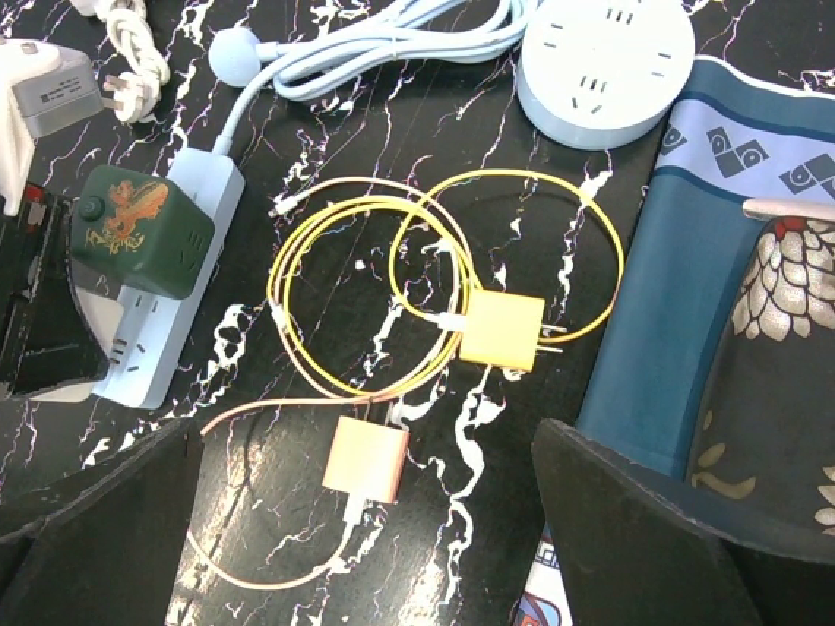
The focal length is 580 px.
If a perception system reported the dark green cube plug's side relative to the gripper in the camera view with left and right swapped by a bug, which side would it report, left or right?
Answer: right
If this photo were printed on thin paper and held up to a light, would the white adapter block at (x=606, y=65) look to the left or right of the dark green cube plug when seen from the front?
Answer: right
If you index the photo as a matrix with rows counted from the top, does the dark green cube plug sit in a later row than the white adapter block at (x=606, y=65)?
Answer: yes
